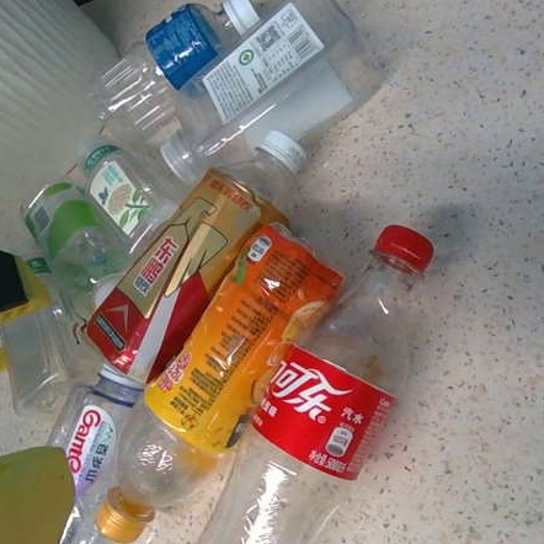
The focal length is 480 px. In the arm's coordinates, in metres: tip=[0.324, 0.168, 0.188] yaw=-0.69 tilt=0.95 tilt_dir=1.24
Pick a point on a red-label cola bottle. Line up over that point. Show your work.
Red-label cola bottle: pixel (320, 416)
Going straight down, the gripper lands at: (467, 486)
Error right in the image ≈ -0.050 m
Error up in the image ≈ 0.030 m
Image right, in the arm's axes = (cos(yaw), sin(yaw)) = (cos(-0.69), sin(-0.69)) = (0.771, -0.637)
Image up, in the arm's axes = (-sin(yaw), cos(yaw)) = (0.637, 0.771)
Move = error right × image right + error up × image up = -0.050 × (0.771, -0.637) + 0.030 × (0.637, 0.771) = (-0.019, 0.055) m
Target = tip + move = (0.324, 0.168) + (-0.019, 0.055) = (0.305, 0.223) m
Distance to move = √((-0.019)² + 0.055²) = 0.058 m
Lined up already (within 0.02 m)? 0.058 ≥ 0.02, so no
